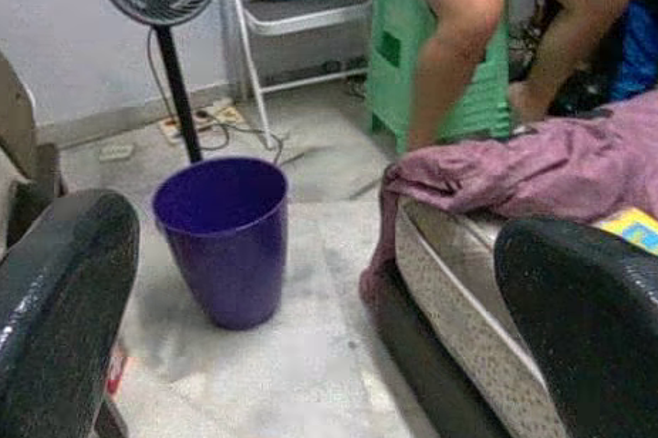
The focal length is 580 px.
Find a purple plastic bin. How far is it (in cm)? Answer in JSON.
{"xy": [211, 236], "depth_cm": 96.9}
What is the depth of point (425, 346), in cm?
88.4
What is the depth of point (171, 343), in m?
1.153
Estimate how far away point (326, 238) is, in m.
1.367
